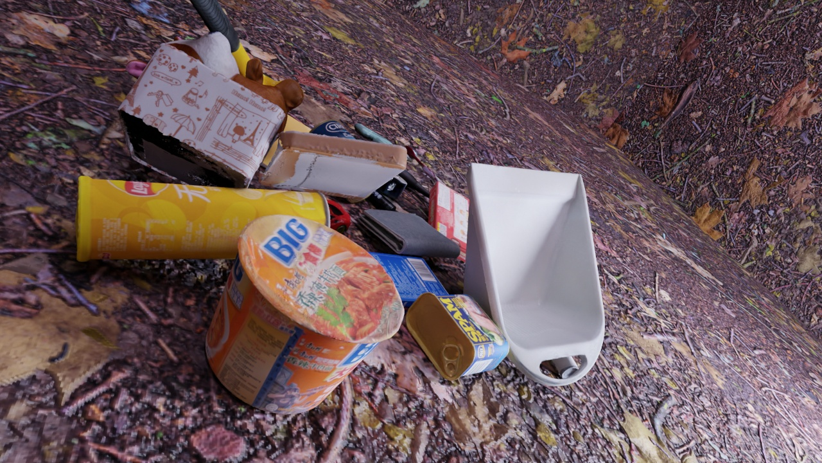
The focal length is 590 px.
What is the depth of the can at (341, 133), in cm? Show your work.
Edges: (323, 122), (365, 198)
Actual size ≈ 13.0 cm
Size in the image = √((365 - 323)² + (198 - 122)²) = 87 px
Distance = focal length · actual size / size in the image = 590 · 13.0 / 87 = 88.2 cm
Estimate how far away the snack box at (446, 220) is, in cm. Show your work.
Edges: (438, 180), (463, 261)
Actual size ≈ 14.0 cm
Size in the image = √((463 - 438)² + (261 - 180)²) = 85 px
Distance = focal length · actual size / size in the image = 590 · 14.0 / 85 = 97.2 cm
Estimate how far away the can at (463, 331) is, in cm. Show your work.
Edges: (424, 293), (486, 371)
Actual size ≈ 11.7 cm
Size in the image = √((486 - 424)² + (371 - 293)²) = 100 px
Distance = focal length · actual size / size in the image = 590 · 11.7 / 100 = 69.0 cm
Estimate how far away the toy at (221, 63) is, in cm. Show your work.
Edges: (129, 62), (302, 102)
Actual size ≈ 23.6 cm
Size in the image = √((302 - 129)² + (102 - 62)²) = 178 px
Distance = focal length · actual size / size in the image = 590 · 23.6 / 178 = 78.2 cm
